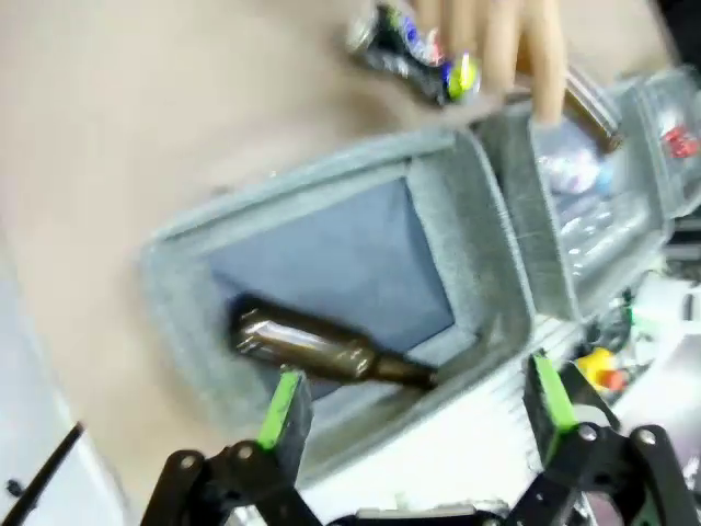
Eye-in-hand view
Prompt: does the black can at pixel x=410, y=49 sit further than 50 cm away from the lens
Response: Nope.

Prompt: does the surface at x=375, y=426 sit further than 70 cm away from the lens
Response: Nope.

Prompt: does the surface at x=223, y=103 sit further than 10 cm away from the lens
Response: Yep.

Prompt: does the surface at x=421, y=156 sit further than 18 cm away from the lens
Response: Yep.

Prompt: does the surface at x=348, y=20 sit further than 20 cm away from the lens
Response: Yep.

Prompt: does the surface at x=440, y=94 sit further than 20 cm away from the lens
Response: Yep.

